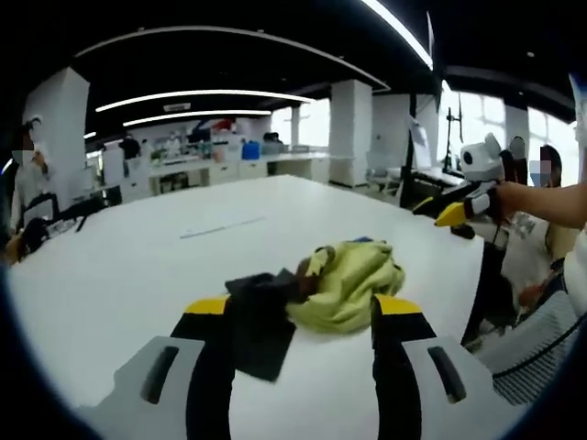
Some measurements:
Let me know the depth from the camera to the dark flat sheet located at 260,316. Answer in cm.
I'd say 23.6cm.
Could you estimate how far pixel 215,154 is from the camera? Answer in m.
Roughly 2.237m from the viewpoint.
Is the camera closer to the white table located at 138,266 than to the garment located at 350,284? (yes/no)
No
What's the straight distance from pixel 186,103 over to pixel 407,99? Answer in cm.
Close to 642.6cm.
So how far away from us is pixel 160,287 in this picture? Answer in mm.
The camera is 265mm from pixel 160,287.
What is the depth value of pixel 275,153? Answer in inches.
It's roughly 140.1in from the lens.
